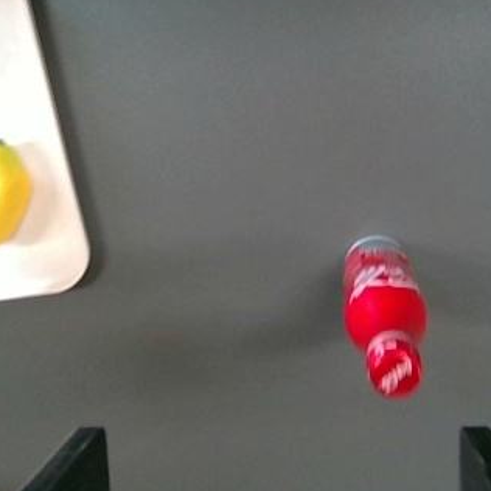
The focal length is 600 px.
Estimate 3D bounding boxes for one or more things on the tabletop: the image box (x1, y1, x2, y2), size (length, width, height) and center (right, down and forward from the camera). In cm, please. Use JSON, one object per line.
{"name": "red soda bottle", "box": [343, 236, 427, 398], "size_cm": [4.3, 4.2, 17.9], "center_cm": [8.5, 2.7, 37.2]}

